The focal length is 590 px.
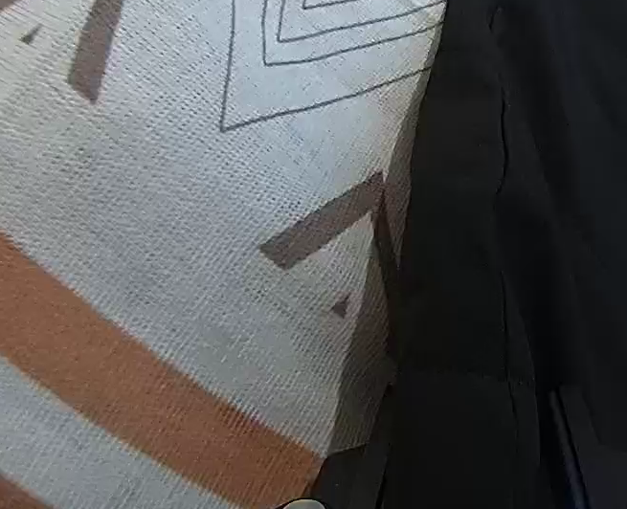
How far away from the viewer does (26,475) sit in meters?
0.08

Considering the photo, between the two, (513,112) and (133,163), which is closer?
(133,163)

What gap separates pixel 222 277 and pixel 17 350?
0.130 ft

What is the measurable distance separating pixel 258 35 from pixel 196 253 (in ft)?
0.17

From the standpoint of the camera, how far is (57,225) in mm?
94

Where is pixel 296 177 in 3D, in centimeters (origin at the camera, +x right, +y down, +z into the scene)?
(-0.4, -1.6, 12.0)

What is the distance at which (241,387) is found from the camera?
10.3 cm

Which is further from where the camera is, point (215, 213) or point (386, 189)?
point (386, 189)

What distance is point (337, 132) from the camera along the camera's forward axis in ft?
0.43

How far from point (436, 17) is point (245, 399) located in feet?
0.41

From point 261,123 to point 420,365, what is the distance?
0.190 feet

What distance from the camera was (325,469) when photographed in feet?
0.30

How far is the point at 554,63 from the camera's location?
16.6 cm

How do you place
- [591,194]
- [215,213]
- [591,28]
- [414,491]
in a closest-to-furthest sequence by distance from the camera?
[414,491] < [215,213] < [591,194] < [591,28]

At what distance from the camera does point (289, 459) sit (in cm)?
10.5

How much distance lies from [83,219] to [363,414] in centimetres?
6.4

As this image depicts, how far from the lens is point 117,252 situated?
9.8cm

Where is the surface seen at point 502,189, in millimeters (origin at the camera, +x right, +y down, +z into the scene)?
(41, -14, 122)

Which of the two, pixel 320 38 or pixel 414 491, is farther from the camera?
pixel 320 38

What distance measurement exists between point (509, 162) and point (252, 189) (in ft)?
0.20

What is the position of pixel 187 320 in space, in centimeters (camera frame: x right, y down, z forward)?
(-2.3, 1.1, 10.2)

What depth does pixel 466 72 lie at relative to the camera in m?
0.15

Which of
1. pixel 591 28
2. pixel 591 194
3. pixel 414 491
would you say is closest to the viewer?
pixel 414 491
